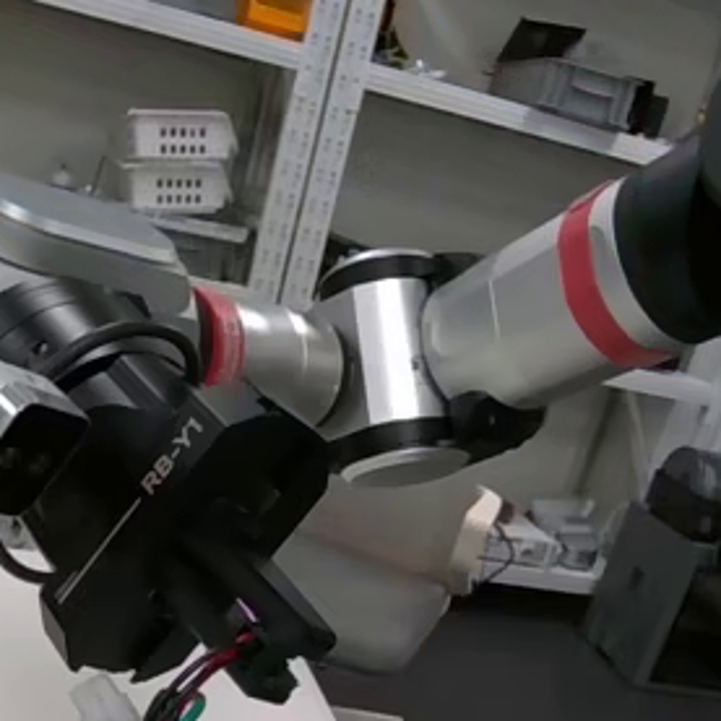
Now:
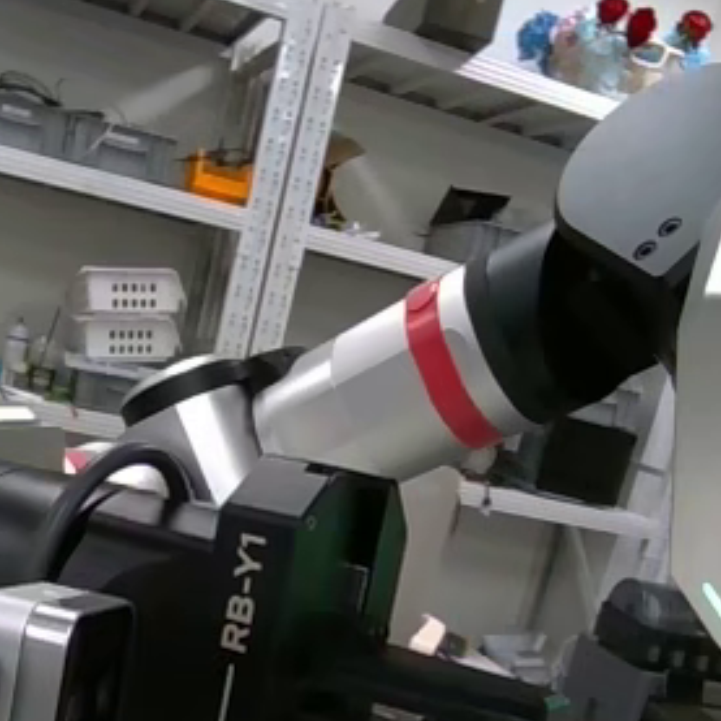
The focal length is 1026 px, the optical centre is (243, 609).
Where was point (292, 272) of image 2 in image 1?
[350, 115]
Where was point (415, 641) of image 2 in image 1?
[468, 516]
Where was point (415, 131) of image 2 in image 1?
out of view
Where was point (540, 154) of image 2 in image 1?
out of view
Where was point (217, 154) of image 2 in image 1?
out of view
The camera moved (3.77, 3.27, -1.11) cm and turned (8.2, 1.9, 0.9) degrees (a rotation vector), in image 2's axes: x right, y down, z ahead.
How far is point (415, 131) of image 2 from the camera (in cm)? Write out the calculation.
In image 1: out of view, so can't triangulate
Estimated depth ≈ 331.4 cm
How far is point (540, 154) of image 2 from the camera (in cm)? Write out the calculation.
In image 1: out of view, so can't triangulate
Estimated depth ≈ 341.7 cm
